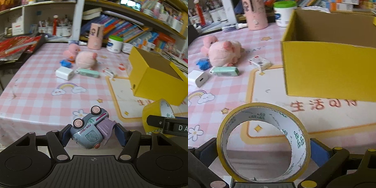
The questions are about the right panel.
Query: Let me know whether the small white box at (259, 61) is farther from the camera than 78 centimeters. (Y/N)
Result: N
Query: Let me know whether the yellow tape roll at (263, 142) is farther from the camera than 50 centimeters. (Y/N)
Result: N
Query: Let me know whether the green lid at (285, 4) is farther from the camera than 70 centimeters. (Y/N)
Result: N
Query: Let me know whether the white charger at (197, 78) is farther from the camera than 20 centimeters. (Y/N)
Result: Y
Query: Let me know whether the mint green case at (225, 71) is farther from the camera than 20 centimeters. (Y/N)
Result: Y
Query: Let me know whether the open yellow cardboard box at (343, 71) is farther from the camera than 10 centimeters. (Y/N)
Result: Y
